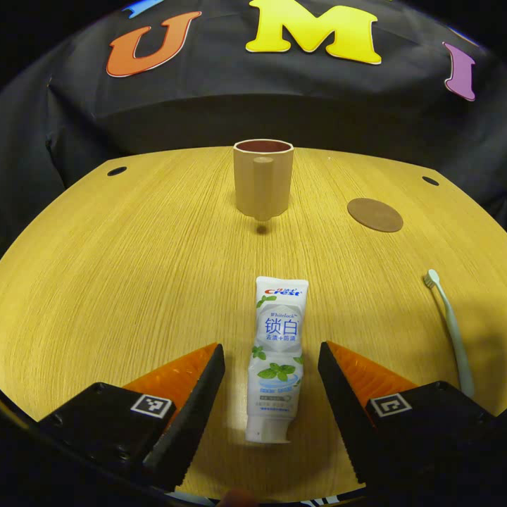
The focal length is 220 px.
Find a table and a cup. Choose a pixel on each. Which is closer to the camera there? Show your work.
Table: pixel (122, 282), depth: about 20.0 cm
Cup: pixel (263, 177), depth: about 22.5 cm
Compare the depths: 20.0 < 22.5
Closer to the camera: table
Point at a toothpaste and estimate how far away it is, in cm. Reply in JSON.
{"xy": [277, 358], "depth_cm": 13.6}
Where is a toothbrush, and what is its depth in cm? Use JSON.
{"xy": [453, 328], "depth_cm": 17.2}
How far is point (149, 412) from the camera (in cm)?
5.7
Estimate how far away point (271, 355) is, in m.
0.137
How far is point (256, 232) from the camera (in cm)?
26.6
